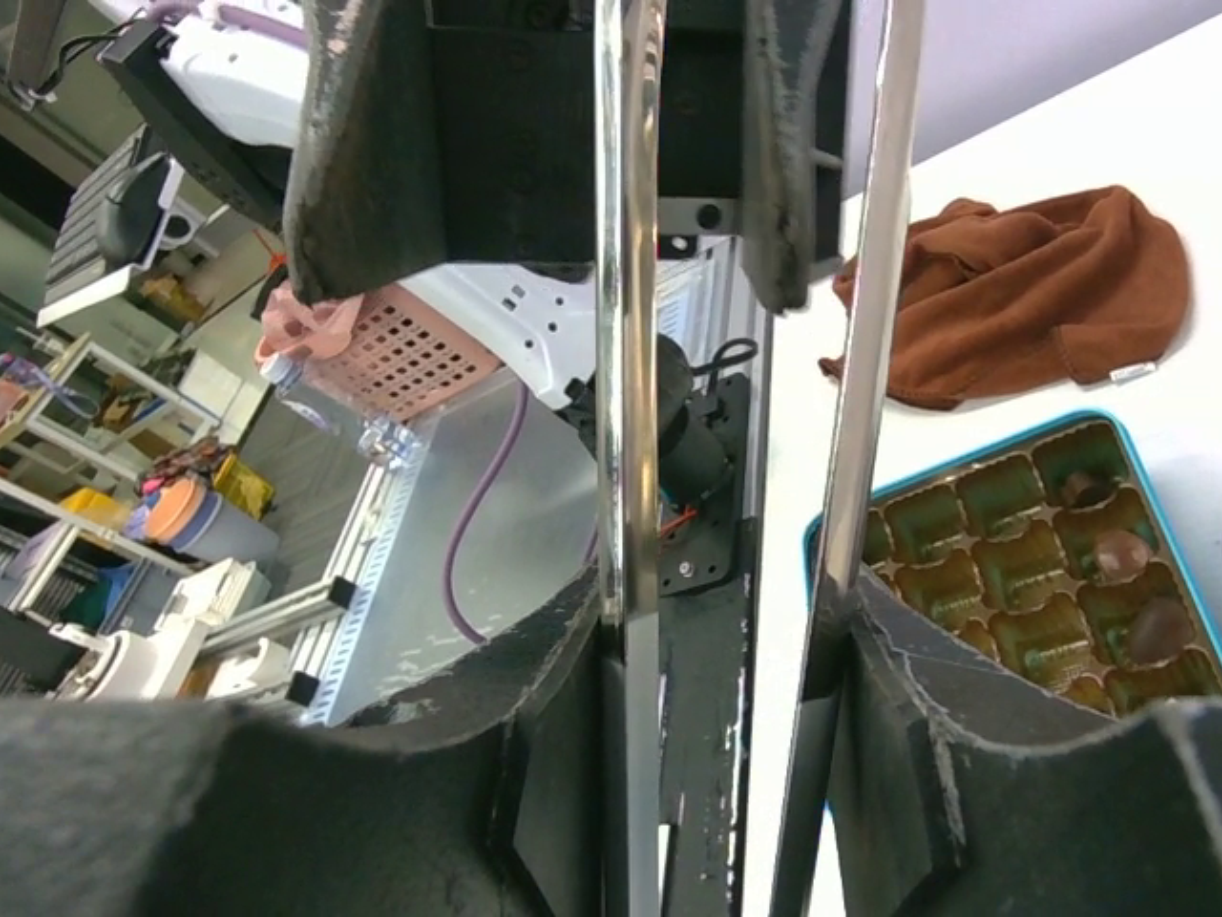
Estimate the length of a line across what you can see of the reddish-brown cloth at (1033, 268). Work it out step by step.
True size: about 11.8 cm
Edges: (1028, 205), (1042, 384)
Size in the image = sqrt((1042 - 1028)^2 + (384 - 205)^2) = 180 px
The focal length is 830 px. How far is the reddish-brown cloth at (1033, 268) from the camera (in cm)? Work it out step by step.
Distance from the camera = focal length * true size / size in the image = 830 * 11.8 / 180 = 54.4 cm
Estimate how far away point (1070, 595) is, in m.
0.396
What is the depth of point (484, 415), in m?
0.933
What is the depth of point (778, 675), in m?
0.506
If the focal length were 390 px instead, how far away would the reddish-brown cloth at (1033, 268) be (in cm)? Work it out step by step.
Distance from the camera = focal length * true size / size in the image = 390 * 11.8 / 180 = 25.6 cm
